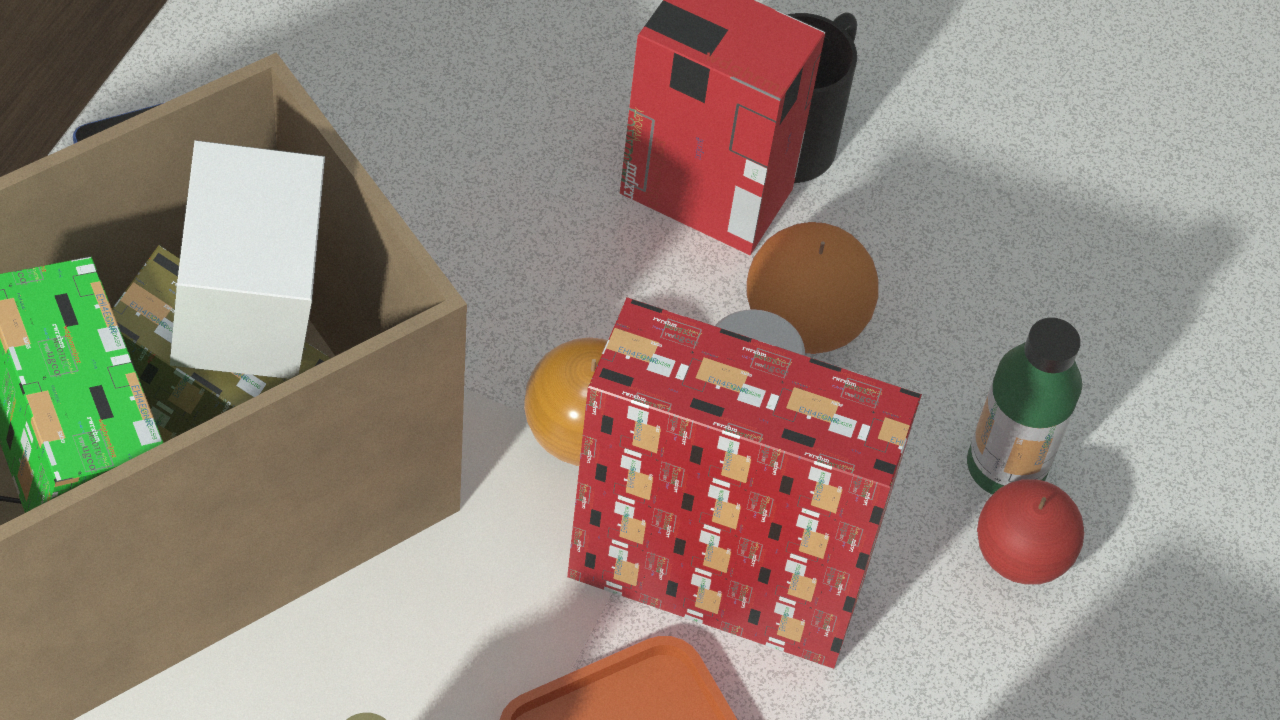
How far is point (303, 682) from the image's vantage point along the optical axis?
1481mm

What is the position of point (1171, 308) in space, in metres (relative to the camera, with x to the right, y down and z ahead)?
(0.344, -0.033, 1.672)

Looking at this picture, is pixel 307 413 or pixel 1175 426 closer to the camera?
pixel 307 413

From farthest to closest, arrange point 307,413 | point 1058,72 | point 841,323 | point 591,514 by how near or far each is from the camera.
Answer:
point 1058,72, point 841,323, point 591,514, point 307,413

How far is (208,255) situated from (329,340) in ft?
0.853

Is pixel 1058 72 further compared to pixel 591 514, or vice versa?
pixel 1058 72

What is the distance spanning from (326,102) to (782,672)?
1.642ft

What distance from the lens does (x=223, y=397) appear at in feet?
4.618

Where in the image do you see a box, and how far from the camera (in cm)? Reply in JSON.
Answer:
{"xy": [734, 480], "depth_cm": 138.0}

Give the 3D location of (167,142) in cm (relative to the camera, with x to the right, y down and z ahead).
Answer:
(-26.3, -12.1, 143.9)

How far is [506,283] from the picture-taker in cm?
164.3

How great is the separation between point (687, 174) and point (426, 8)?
24.9 cm

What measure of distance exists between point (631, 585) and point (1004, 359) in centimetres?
25.6

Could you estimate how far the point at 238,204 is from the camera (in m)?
1.359

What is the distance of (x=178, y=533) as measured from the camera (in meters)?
1.368

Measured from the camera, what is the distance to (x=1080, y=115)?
175.4cm

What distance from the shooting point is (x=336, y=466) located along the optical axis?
1.416m

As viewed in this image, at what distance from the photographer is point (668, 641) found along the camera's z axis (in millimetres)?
1495
